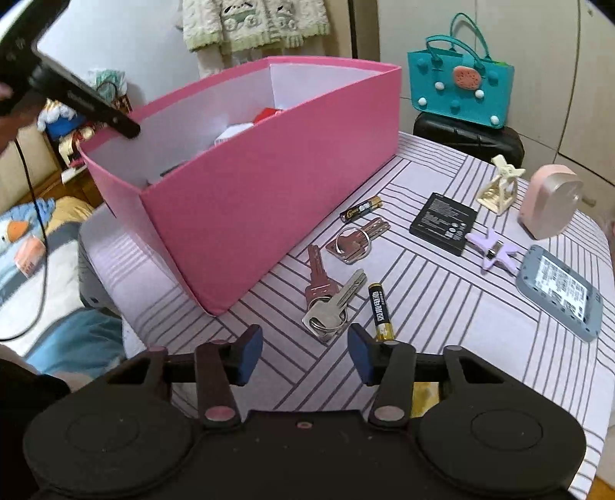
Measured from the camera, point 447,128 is 0.684 m away.
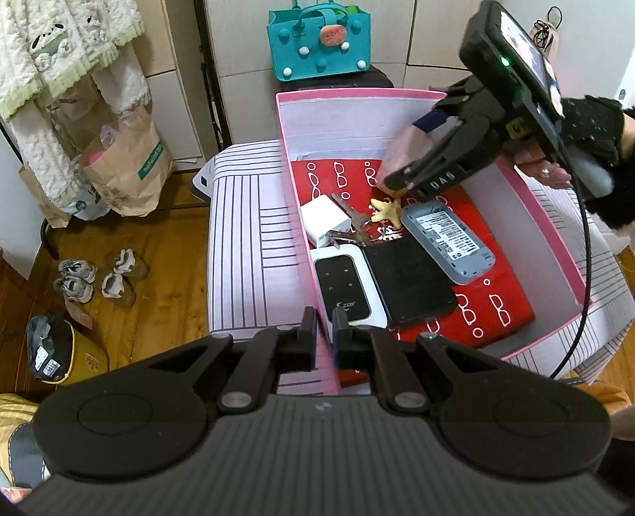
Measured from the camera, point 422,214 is 0.274 m away.
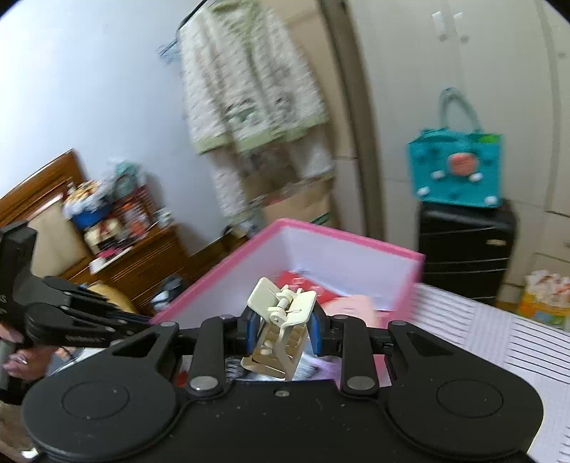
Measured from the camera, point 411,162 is 0.714 m away.
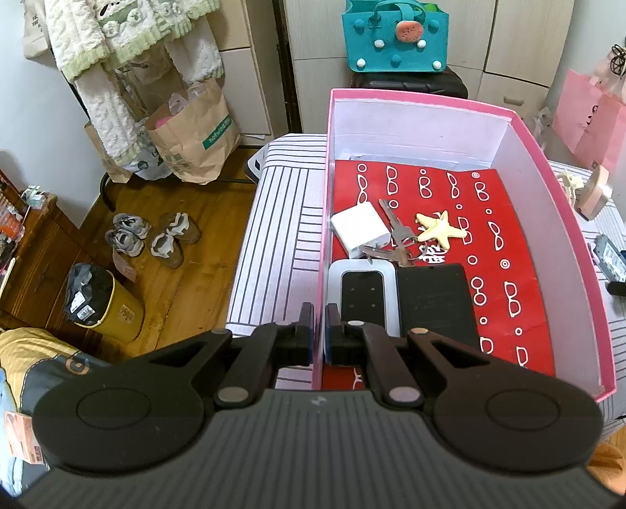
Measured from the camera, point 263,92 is 1.115 m away.
